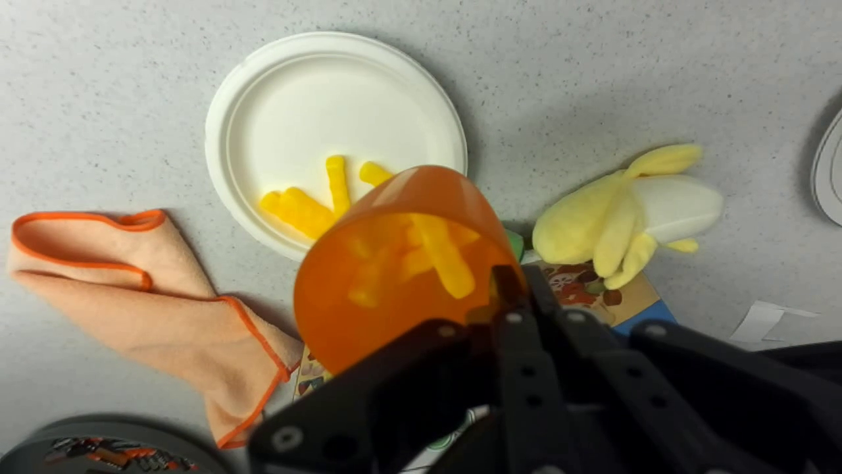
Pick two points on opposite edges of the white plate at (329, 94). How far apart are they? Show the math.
Real span ≈ 16.8 cm
Opposite edges: (215, 188), (430, 75)
Apparent span = √((430 - 215)² + (188 - 75)²) = 243 px
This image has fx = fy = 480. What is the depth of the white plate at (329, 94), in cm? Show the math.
Depth = focal length · real span / apparent span = 480 · 16.8 / 243 = 33.2 cm
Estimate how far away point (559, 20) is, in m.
0.299
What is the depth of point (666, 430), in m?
0.079
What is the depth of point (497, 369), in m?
0.099
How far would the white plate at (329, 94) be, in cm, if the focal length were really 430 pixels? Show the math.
Depth = focal length · real span / apparent span = 430 · 16.8 / 243 = 29.7 cm
